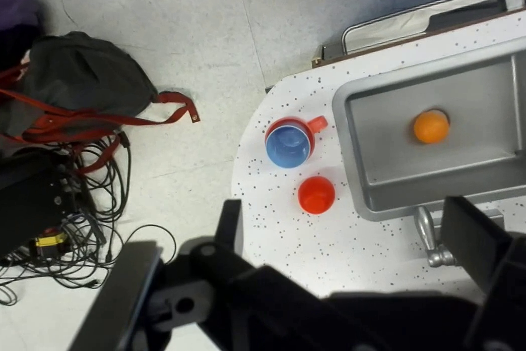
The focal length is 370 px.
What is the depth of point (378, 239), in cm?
48.8
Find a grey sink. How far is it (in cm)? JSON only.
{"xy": [482, 99], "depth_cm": 47.4}
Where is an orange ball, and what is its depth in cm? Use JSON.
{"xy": [431, 127], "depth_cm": 46.8}
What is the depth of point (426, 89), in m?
0.480
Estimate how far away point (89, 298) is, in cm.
133.7
